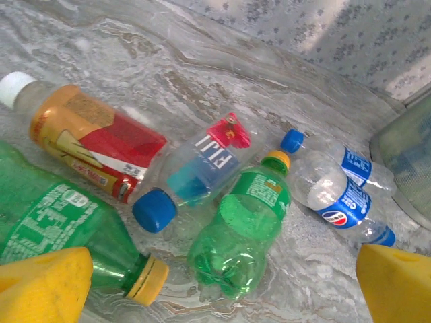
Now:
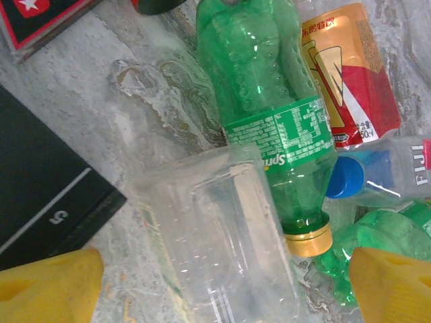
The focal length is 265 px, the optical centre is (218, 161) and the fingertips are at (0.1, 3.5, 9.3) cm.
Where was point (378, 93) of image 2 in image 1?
[123, 138]
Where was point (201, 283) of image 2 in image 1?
out of view
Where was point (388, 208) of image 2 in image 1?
[224, 195]
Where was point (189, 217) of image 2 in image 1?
out of view
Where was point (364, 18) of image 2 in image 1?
[70, 96]
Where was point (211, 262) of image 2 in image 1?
out of view
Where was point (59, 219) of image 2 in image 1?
out of view
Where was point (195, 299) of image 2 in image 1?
out of view
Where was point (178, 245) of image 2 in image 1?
out of view
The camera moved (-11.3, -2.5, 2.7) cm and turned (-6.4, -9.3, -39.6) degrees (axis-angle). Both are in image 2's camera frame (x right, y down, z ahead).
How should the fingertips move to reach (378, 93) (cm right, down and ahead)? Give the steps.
Same point in image 1: (123, 138)
Lens distortion: small
Corrected for the turn = (123, 138) rotated by (6.4, 9.3, 39.6) degrees = (210, 70)
Shift in x = 210 - 378 = -168 px
Pixels from centre = 210 - 218 = -8 px
Depth = (focal length * move right - pixels from centre * move ahead) / shift = (265 * (-11.3) - (-8) * 2.7) / (-168) = (-2994.5 - (-21.6)) / (-168) = -2972.9 / (-168) = 17.7 cm
Right of the camera = (x - centre x) * depth / focal length = (378 - 218) * 17.7 / 265 = 10.7 cm
Down from the camera = (y - centre y) * depth / focal length = (93 - 161) * 17.7 / 265 = -4.5 cm
From the fingertips = (right, down, depth) - fingertips = (10.7, -4.5, 17.7) - (0.1, 3.5, 9.3) = (10.6, -8.0, 8.4) cm
Would closing now pinch that exact spot? no
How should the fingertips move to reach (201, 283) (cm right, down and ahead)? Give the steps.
Same point in image 1: out of view, so can't triangulate
Estimated depth: about 10.9 cm
Right of the camera = (x - centre x) * depth / focal length = (201 - 218) * 10.9 / 265 = -0.7 cm
Down from the camera = (y - centre y) * depth / focal length = (283 - 161) * 10.9 / 265 = 5.0 cm
From the fingertips = (right, down, depth) - fingertips = (-0.7, 5.0, 10.9) - (0.1, 3.5, 9.3) = (-0.8, 1.5, 1.6) cm
Would closing now pinch that exact spot? no
